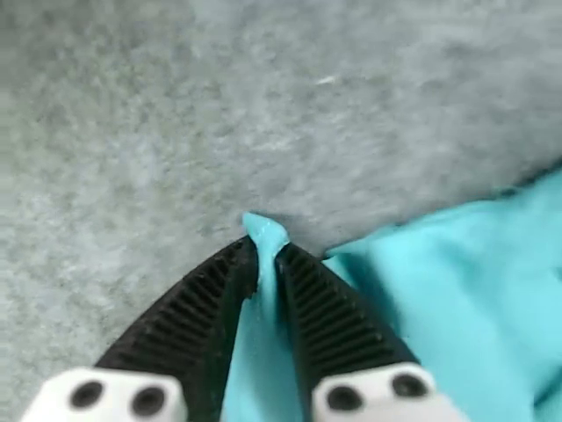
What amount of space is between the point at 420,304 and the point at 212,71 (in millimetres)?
85

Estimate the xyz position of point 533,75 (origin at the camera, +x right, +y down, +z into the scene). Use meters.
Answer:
(0.064, -0.033, 0.100)

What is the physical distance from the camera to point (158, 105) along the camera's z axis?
0.105 meters

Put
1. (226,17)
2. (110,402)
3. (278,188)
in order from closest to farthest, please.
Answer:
(110,402) < (226,17) < (278,188)

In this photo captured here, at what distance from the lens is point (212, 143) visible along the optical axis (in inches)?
4.30

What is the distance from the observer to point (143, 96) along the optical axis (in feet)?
0.341

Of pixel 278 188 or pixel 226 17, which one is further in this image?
pixel 278 188

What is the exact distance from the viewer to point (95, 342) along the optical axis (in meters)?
0.148

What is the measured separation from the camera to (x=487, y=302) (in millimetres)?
114

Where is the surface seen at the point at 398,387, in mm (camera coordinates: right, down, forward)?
(24, 35, 77)

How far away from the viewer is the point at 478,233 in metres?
0.113

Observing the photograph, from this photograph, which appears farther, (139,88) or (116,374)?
(139,88)

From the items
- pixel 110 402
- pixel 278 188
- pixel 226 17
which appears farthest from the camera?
pixel 278 188

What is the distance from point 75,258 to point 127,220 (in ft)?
0.080

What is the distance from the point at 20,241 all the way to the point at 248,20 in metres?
0.098

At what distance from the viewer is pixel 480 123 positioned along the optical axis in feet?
0.348

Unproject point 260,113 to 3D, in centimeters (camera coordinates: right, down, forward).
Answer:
(-0.4, -2.4, 10.5)

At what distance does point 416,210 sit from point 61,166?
0.339ft

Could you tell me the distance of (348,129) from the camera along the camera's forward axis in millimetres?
106

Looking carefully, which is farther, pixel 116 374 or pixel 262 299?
pixel 262 299

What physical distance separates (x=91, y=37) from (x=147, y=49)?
1.4 cm

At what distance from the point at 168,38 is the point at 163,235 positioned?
0.057m

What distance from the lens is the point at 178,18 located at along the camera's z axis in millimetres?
95
